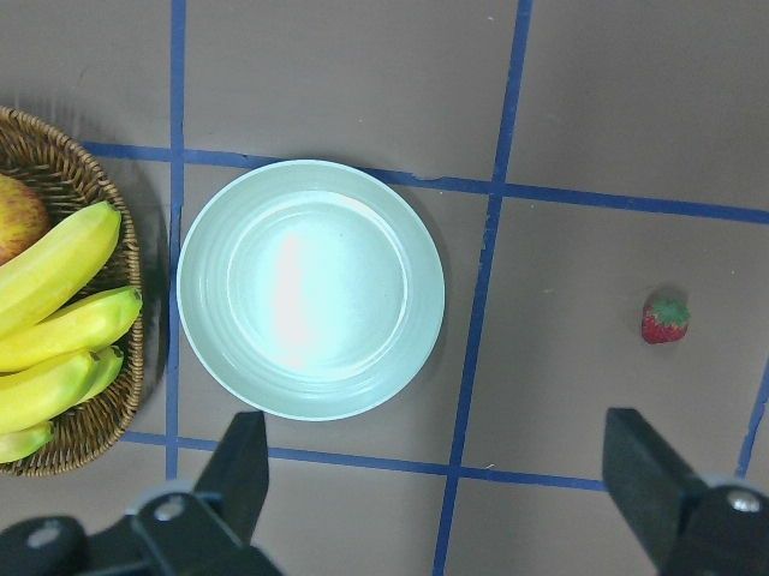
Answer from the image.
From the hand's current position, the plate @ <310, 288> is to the left.
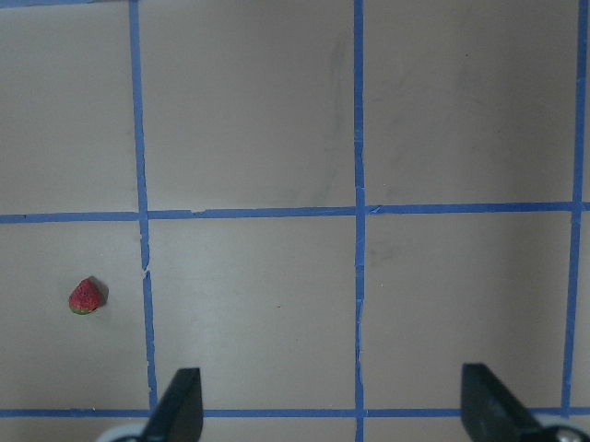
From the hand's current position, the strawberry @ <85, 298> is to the left.
